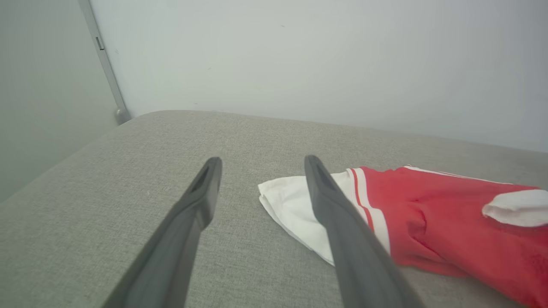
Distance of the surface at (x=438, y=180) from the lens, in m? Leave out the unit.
0.243
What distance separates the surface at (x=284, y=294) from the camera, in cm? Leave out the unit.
16.0
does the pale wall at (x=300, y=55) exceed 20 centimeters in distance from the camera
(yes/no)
yes
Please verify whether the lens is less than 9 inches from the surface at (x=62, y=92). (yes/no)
no
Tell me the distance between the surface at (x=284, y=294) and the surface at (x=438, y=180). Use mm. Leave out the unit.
219
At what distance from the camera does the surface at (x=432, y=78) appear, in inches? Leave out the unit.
20.0
